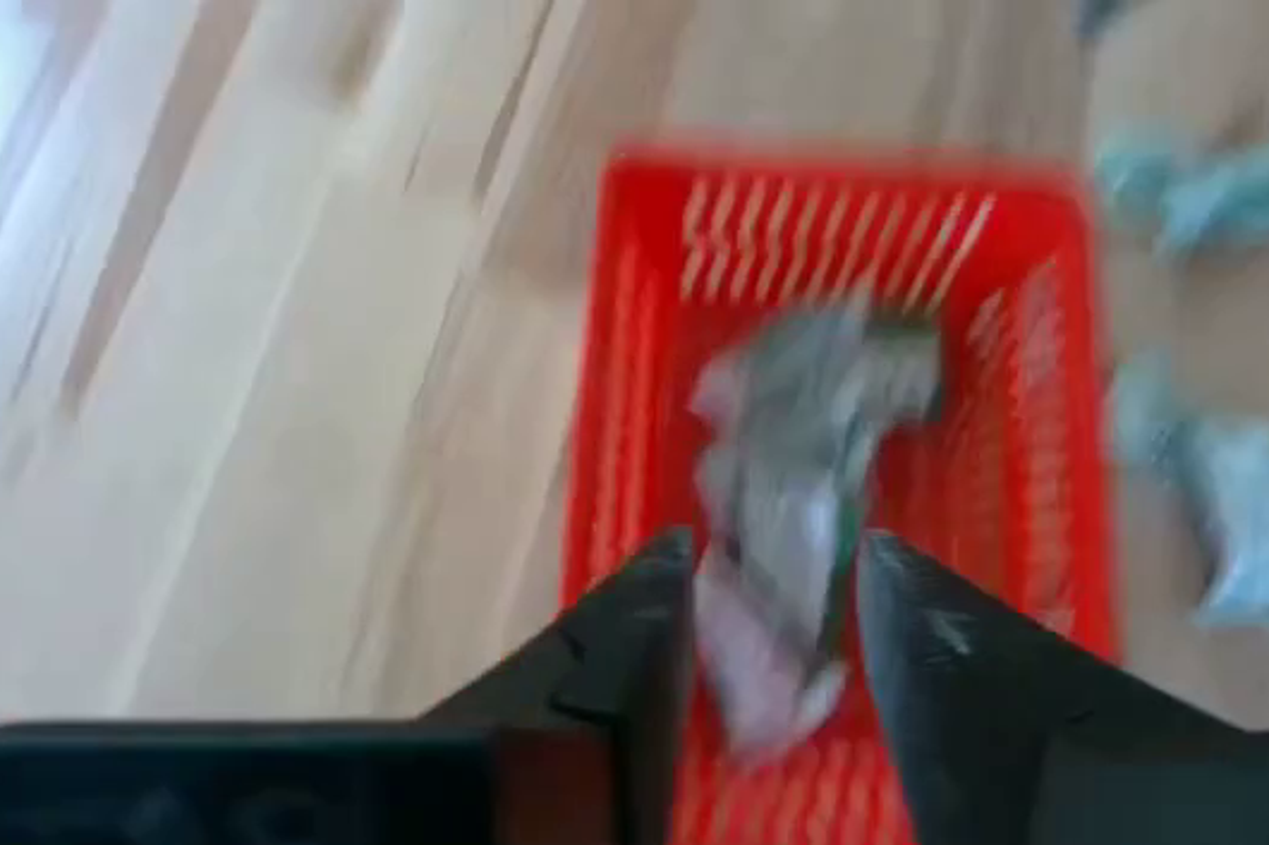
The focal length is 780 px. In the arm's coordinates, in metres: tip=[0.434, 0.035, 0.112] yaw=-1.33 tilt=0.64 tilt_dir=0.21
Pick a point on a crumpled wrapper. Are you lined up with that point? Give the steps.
Crumpled wrapper: at (781, 518)
Going straight down, the gripper lands at: (750, 615)
Offset right in the picture ≈ 0.008 m
Offset up in the picture ≈ 0.025 m
Picture right, in the arm's axes = (cos(yaw), sin(yaw)) = (cos(-1.33), sin(-1.33)) = (0.238, -0.971)
Picture up, in the arm's axes = (-sin(yaw), cos(yaw)) = (0.971, 0.238)
Move = offset right * picture right + offset up * picture up = 0.008 * (0.238, -0.971) + 0.025 * (0.971, 0.238) = (0.026, -0.002) m
Target = tip + move = (0.434, 0.035) + (0.026, -0.002) = (0.460, 0.033) m
Distance to move = sqrt(0.026^2 + (-0.002)^2) = 0.026 m
Lined up (within 0.02 m)? 0.026 >= 0.02, so no
